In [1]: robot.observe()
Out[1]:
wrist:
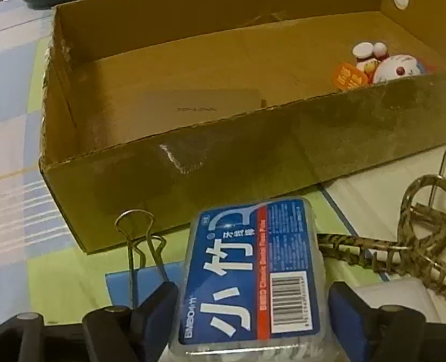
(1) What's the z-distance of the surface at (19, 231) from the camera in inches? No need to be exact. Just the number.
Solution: 9
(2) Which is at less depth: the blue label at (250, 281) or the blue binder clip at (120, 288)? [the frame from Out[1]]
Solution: blue label
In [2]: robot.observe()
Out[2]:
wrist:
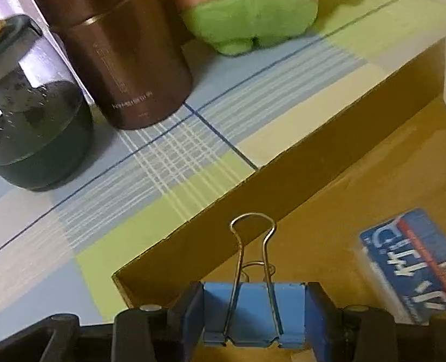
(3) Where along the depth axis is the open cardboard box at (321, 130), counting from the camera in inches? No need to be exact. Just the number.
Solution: 11
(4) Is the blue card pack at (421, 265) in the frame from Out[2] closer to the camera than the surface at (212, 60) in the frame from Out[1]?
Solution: Yes
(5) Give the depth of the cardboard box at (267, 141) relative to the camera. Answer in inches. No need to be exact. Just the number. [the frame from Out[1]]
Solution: 8
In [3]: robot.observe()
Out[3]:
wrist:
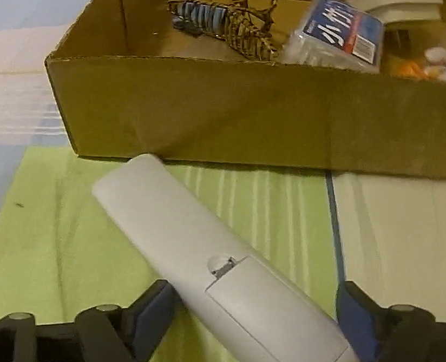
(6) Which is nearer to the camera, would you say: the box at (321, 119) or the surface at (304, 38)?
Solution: box at (321, 119)
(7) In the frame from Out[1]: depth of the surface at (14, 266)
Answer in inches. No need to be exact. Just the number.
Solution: 8
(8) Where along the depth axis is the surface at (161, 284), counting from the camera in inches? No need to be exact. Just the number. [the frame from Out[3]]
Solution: 5
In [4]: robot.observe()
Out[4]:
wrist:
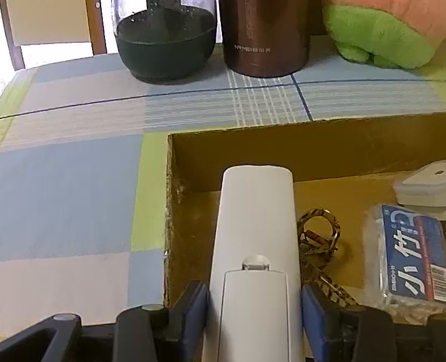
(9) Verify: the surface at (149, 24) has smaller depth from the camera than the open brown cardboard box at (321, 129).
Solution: No
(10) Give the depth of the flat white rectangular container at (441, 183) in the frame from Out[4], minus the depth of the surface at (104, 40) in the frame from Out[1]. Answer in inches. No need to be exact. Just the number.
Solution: -3
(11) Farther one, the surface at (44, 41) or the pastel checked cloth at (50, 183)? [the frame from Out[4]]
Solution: surface at (44, 41)
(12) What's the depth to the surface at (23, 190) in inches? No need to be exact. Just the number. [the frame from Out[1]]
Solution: 10
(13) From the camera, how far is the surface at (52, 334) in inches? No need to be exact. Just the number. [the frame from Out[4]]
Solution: 3
